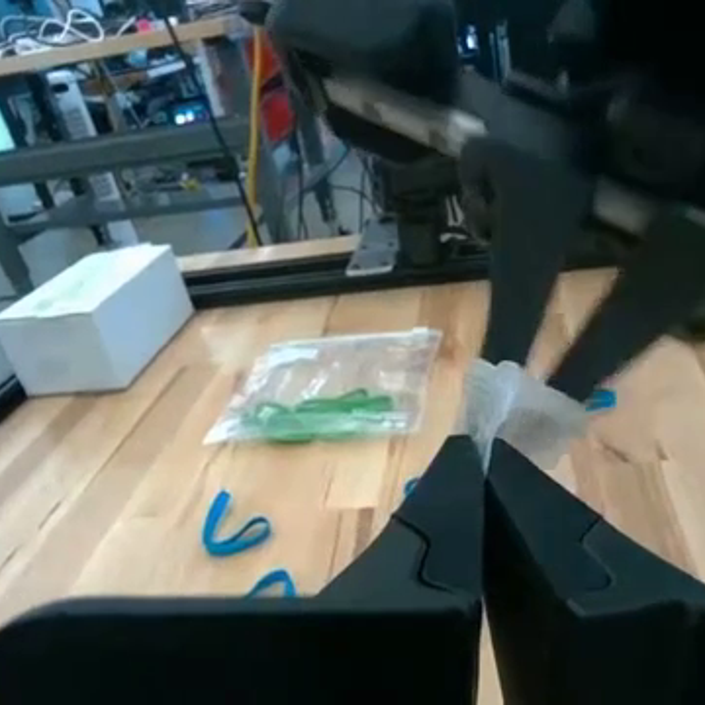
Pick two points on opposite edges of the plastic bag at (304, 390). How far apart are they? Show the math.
Physical size ≈ 16.3 cm
Endpoints: (233, 397), (427, 379)
Size in the image = √((427 - 233)² + (397 - 379)²) = 195 px
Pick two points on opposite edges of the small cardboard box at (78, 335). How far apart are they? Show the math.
Physical size ≈ 17.5 cm
Endpoints: (15, 367), (183, 283)
Size in the image = √((183 - 15)² + (367 - 283)²) = 188 px
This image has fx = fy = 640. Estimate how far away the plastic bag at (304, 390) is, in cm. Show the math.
Depth = focal length × physical size / size in the image = 640 × 16.3 / 195 = 53.5 cm
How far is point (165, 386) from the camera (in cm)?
56.6
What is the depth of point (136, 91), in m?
3.468
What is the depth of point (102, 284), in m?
0.581
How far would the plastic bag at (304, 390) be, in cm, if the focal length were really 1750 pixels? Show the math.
Depth = focal length × physical size / size in the image = 1750 × 16.3 / 195 = 146.3 cm
